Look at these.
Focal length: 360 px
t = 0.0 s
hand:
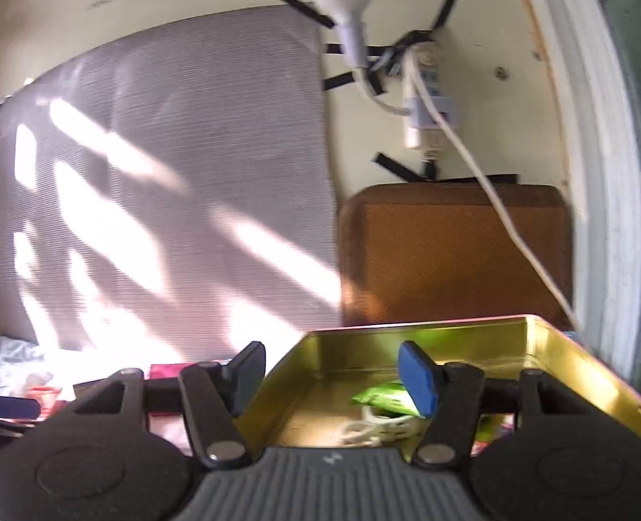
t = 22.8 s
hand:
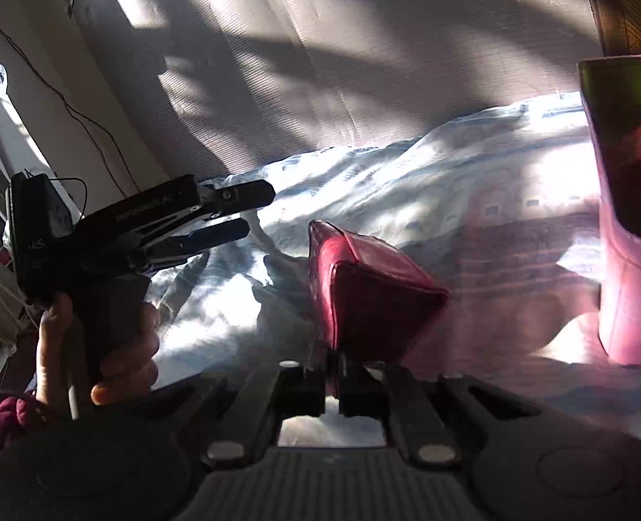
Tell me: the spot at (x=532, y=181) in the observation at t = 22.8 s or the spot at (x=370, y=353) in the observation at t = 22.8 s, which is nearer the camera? spot at (x=370, y=353) in the observation at t = 22.8 s
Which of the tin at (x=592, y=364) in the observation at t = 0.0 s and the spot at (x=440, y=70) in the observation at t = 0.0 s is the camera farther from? spot at (x=440, y=70) in the observation at t = 0.0 s
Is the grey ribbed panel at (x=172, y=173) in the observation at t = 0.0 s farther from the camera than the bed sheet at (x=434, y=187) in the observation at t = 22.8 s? yes
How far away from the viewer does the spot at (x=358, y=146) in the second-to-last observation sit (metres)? 0.459
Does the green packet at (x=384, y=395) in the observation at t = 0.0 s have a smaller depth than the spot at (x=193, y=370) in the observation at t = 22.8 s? no
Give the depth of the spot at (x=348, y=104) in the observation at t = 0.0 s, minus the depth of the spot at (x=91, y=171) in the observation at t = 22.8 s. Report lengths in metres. -0.208
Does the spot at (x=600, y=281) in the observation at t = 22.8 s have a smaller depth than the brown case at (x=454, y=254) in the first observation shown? yes
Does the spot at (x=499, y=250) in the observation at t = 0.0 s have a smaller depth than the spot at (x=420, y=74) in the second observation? no
